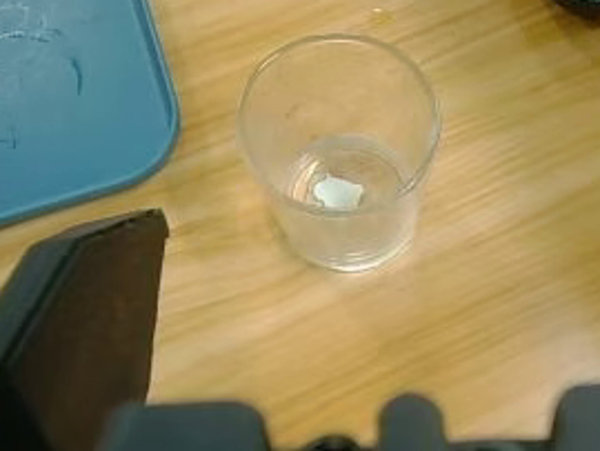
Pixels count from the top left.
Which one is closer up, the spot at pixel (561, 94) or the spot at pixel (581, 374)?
the spot at pixel (581, 374)
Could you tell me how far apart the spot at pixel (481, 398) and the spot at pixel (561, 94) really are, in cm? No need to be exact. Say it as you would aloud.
sixteen centimetres
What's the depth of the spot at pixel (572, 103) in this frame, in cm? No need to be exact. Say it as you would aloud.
thirty-two centimetres
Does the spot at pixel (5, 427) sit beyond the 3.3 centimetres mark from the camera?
yes
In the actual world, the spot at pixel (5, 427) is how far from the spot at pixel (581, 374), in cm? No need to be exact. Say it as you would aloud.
twenty-five centimetres
